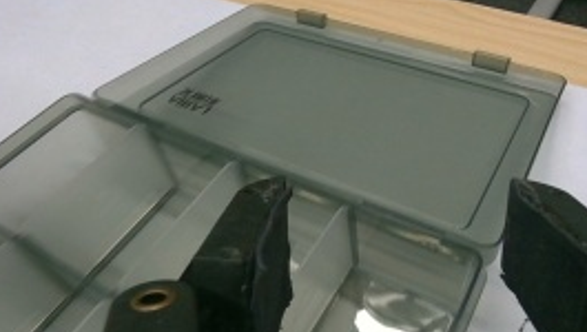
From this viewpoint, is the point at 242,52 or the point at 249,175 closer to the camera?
the point at 249,175

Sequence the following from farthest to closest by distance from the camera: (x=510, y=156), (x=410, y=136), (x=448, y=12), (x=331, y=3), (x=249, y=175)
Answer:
(x=331, y=3) > (x=448, y=12) > (x=410, y=136) > (x=510, y=156) > (x=249, y=175)

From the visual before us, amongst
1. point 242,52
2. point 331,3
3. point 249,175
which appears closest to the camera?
point 249,175

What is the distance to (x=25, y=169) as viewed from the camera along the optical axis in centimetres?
22.2

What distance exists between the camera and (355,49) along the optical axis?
28.8cm

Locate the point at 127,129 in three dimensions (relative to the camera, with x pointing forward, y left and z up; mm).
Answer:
(221, 71, 16)

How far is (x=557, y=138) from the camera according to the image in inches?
8.76

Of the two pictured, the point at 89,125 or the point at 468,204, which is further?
the point at 89,125

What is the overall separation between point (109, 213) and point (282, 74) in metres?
0.12

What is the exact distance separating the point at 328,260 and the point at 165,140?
0.09 m

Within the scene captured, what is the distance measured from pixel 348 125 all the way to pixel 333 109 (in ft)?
0.05

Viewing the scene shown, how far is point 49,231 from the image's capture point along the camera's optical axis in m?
0.19

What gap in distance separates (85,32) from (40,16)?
0.05m

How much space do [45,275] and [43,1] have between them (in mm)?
275

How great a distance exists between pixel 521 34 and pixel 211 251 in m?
0.32

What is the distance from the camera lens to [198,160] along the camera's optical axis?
8.72 inches

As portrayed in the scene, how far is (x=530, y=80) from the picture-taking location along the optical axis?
24.1cm

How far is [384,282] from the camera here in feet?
0.60

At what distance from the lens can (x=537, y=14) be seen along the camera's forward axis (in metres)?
1.35

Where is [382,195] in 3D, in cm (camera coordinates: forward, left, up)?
(21.0, -4.0, -1.3)

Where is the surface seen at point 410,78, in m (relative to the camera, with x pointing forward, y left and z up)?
(0.261, -0.065, 0.048)

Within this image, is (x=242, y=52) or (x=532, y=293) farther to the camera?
(x=242, y=52)

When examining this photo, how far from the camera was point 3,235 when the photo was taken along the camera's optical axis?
17.9cm
